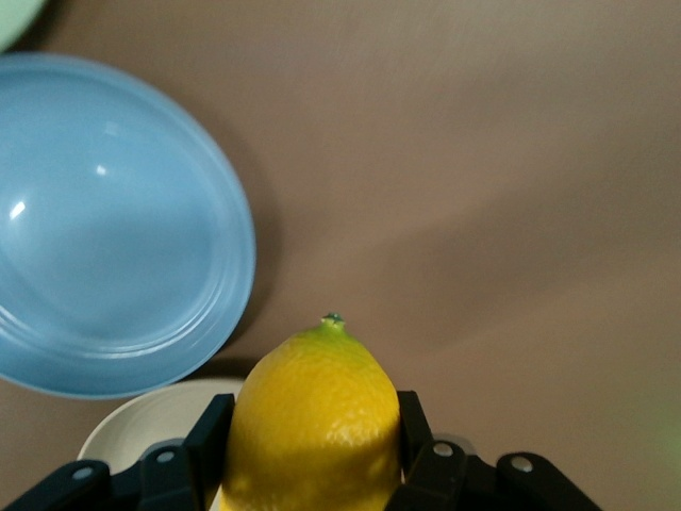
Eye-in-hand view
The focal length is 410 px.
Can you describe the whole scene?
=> A lemon with a greenish tip sits between two black gripper fingers at the bottom of the view. A shiny blue plate is at the left, with a cream-colored round dish partly visible below it and the edge of a pale green item in the top left corner. The rest of the view is a plain brown surface with soft shadows.
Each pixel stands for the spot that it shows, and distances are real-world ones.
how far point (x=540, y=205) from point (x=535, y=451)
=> A string stretched from point (x=540, y=205) to point (x=535, y=451) would measure 20.5 cm.
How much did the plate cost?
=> The photo can't tell us that.
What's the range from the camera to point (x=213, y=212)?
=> Point (x=213, y=212) appears at a camera distance of 23.7 cm.
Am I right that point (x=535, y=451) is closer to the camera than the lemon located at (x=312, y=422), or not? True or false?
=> false
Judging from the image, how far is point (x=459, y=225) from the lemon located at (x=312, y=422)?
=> The Euclidean distance from point (x=459, y=225) to the lemon located at (x=312, y=422) measures 19.0 cm.
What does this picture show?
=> A black gripper is holding a yellow lemon near a blue plate on a brown surface.
